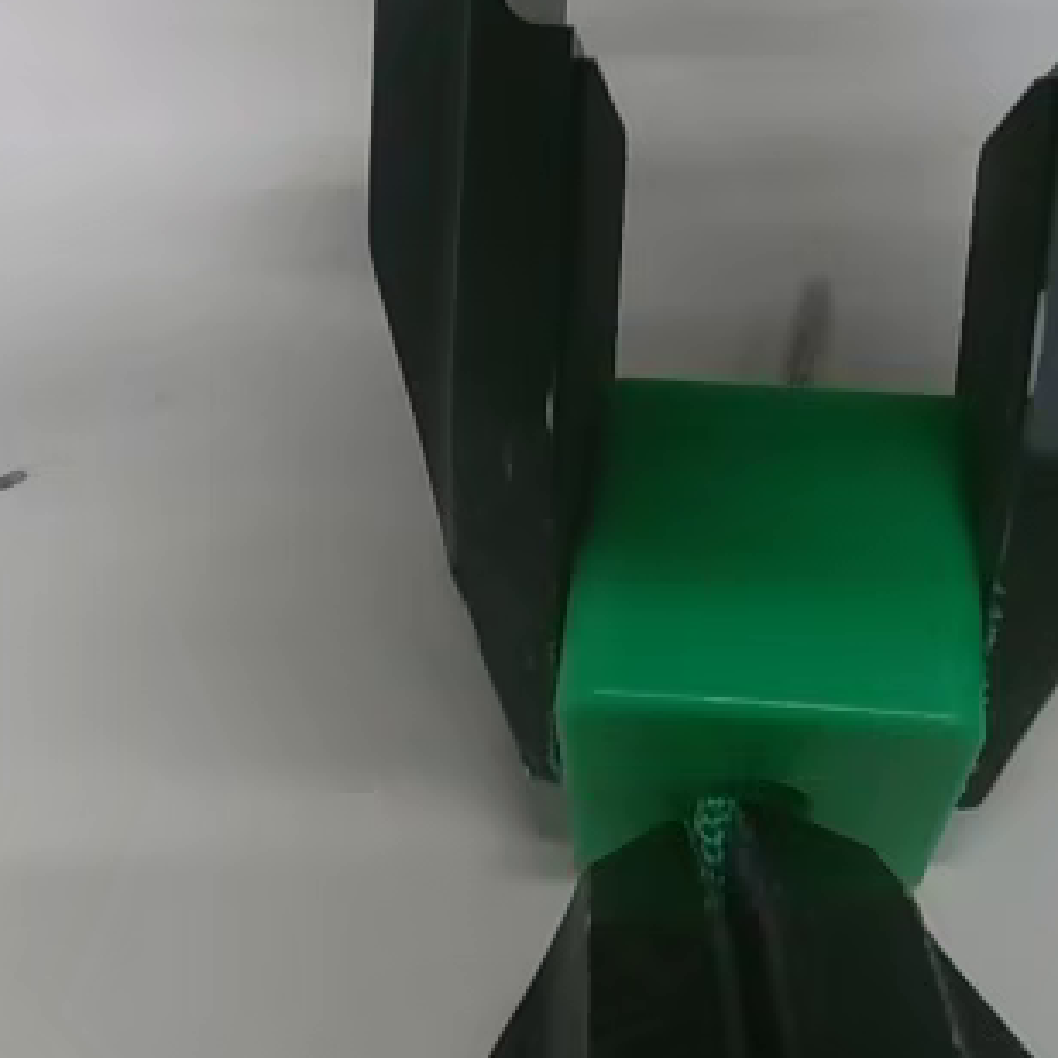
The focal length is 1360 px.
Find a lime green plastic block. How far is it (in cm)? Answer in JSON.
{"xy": [774, 633], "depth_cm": 8.8}
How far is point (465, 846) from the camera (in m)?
0.111
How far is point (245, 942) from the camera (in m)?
0.107
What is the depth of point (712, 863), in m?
0.089
